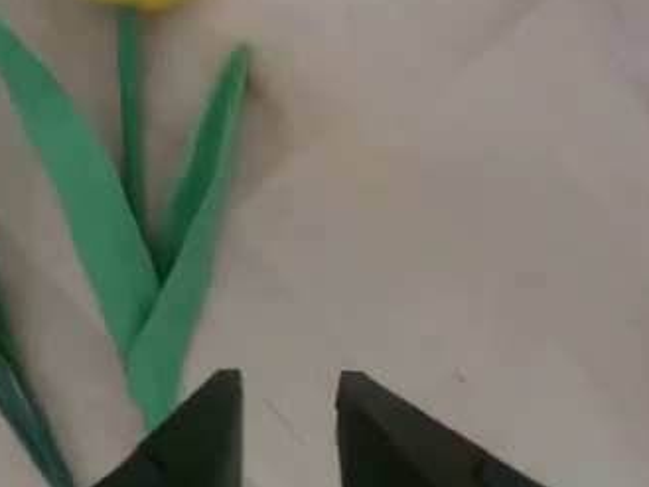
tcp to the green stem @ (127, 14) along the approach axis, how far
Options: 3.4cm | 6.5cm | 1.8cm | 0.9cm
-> 6.5cm
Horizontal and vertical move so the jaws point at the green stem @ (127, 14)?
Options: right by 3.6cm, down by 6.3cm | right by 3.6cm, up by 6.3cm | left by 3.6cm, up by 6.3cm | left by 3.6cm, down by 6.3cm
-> left by 3.6cm, up by 6.3cm
